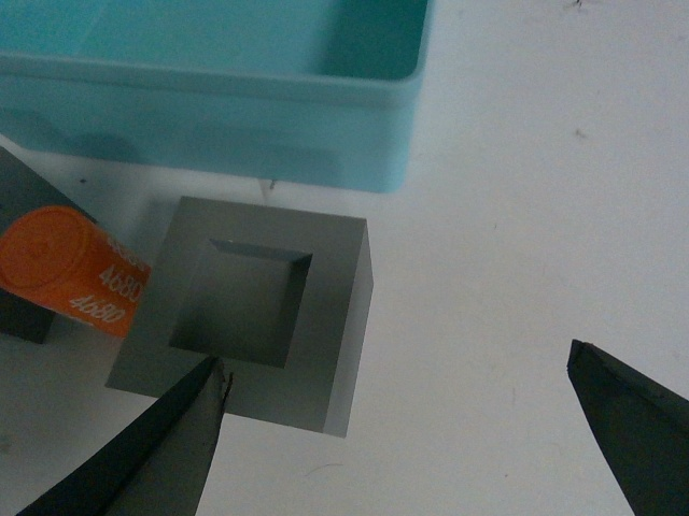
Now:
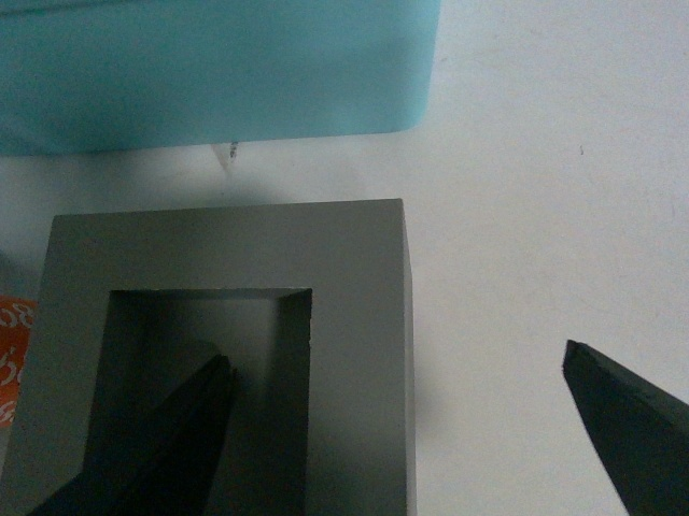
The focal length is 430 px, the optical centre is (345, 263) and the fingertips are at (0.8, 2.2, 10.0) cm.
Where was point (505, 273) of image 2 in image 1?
[433, 292]
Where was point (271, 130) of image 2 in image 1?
[300, 177]
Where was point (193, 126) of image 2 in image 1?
[250, 165]
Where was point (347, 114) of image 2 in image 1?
[349, 176]
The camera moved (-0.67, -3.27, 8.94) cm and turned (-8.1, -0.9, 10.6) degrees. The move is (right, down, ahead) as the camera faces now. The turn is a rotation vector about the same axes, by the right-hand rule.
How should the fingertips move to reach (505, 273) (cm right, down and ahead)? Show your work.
Same point in image 1: (433, 292)
Lens distortion: small
With the camera's turn undone = (433, 292) rotated by (8.1, 0.9, -10.6) degrees = (439, 214)
Parallax in x = 439 − 505 = -66 px
Pixels from centre = 439 − 345 = 94 px
Depth = (focal length × move right − pixels from centre × move ahead) / parallax = (430 × (-0.67) − 94 × 8.94) / (-66) = (-288.1 − 840.36) / (-66) = -1128.46 / (-66) = 17.1 cm
Right of the camera = (x − centre x) × depth / focal length = (505 − 345) × 17.1 / 430 = 6.4 cm
Down from the camera = (y − centre y) × depth / focal length = (273 − 263) × 17.1 / 430 = 0.4 cm
From the fingertips = (right, down, depth) − fingertips = (6.4, 0.4, 17.1) − (0.8, 2.2, 10.0) = (5.6, -1.8, 7.1) cm
Between the fingers? no
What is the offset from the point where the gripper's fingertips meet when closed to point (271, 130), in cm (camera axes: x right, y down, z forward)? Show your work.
Same point in image 1: (300, 177)
Lens distortion: small
With the camera's turn undone = (300, 177) rotated by (8.1, 0.9, -10.6) degrees = (284, 122)
Parallax in x = 284 − 271 = 13 px
Pixels from centre = 284 − 345 = -61 px
Depth = (focal length × move right − pixels from centre × move ahead) / parallax = (430 × (-0.67) − (-61) × 8.94) / 13 = (-288.1 − (-545.34)) / 13 = 257.24 / 13 = 19.8 cm
Right of the camera = (x − centre x) × depth / focal length = (271 − 345) × 19.8 / 430 = -3.4 cm
Down from the camera = (y − centre y) × depth / focal length = (130 − 263) × 19.8 / 430 = -6.1 cm
From the fingertips = (right, down, depth) − fingertips = (-3.4, -6.1, 19.8) − (0.8, 2.2, 10.0) = (-4.2, -8.3, 9.8) cm
Between the fingers? no
